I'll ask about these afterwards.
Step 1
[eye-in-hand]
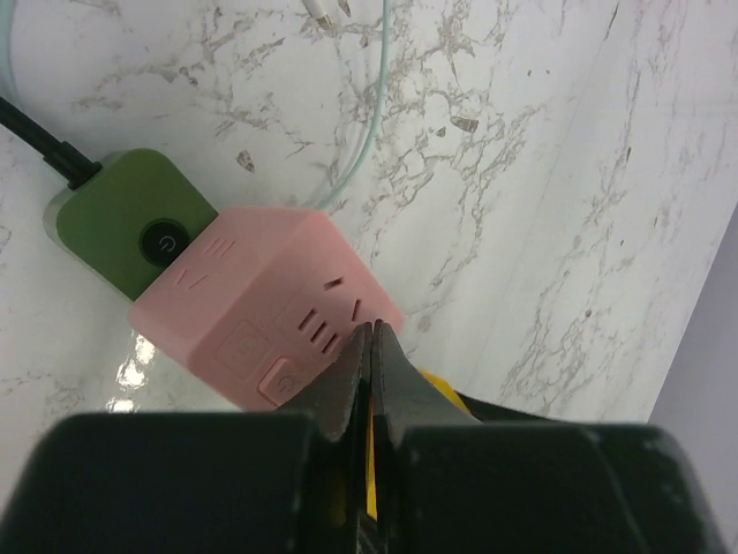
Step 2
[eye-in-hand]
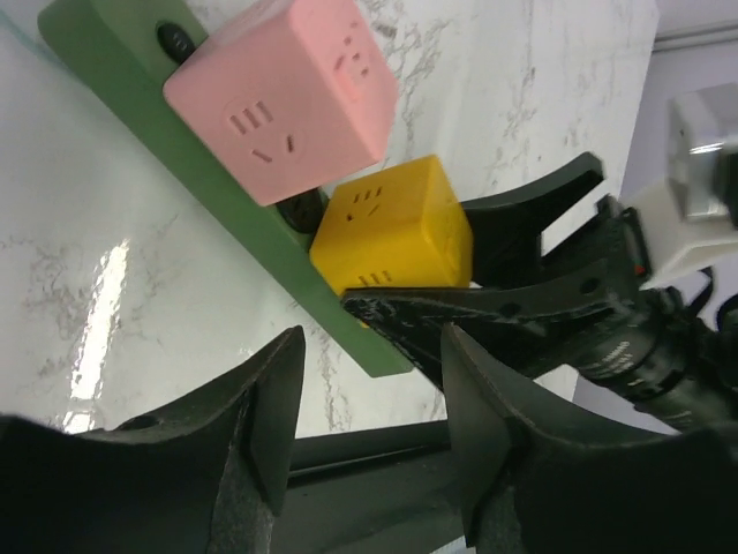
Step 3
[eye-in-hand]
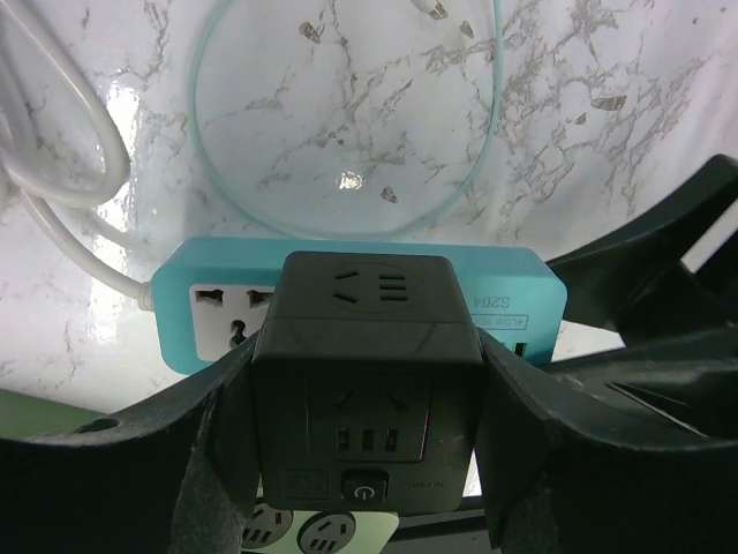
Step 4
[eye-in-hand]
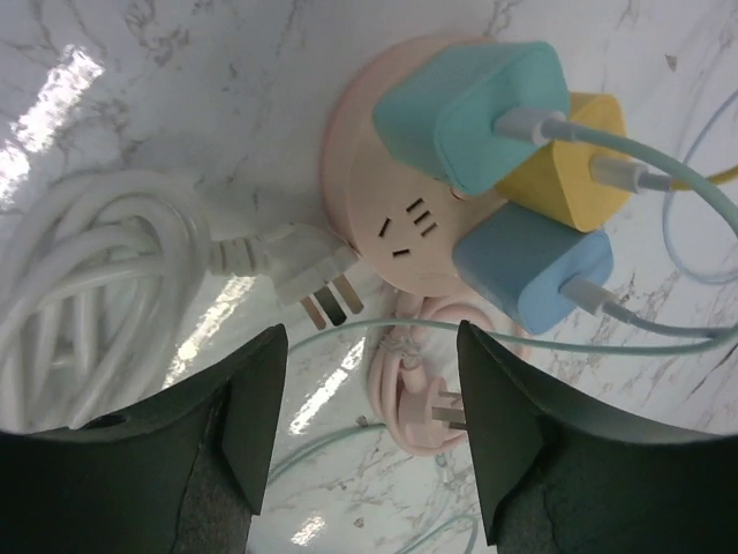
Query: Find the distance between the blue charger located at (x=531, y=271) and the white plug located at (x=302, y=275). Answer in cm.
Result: 8.0 cm.
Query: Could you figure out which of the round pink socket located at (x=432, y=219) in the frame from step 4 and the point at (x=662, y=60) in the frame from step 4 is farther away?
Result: The point at (x=662, y=60) in the frame from step 4.
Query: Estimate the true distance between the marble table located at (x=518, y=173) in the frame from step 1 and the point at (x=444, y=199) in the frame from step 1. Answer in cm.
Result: 7.8 cm.
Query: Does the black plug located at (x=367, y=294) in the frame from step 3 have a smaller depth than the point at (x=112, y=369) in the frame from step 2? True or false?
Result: True.
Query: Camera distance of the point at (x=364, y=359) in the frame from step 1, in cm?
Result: 11.2 cm.
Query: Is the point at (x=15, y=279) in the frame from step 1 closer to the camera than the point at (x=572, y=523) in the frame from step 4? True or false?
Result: False.
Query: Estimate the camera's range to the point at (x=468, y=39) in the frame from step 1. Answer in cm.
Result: 27.1 cm.
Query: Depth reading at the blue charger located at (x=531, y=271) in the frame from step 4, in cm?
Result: 15.5 cm.
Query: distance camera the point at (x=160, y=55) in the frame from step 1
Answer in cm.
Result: 17.6 cm.
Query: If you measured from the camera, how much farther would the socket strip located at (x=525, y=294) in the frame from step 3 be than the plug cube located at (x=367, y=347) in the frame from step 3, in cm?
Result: 6.4 cm.
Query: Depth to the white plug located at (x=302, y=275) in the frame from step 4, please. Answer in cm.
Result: 16.3 cm.
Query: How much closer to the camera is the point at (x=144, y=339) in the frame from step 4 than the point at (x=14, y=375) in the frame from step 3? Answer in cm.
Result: 4.6 cm.
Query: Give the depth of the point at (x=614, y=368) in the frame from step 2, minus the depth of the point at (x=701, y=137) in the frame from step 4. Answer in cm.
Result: -4.5 cm.
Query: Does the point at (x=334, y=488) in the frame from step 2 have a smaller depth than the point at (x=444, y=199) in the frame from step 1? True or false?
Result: False.
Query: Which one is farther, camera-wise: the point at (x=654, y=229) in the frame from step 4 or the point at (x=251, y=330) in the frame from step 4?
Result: The point at (x=654, y=229) in the frame from step 4.
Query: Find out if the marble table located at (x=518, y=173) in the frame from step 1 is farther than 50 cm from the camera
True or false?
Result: False.
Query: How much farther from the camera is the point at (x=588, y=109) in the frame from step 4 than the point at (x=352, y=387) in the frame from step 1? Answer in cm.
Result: 4.0 cm.
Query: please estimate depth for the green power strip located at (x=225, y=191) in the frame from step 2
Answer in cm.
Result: 19.4 cm.
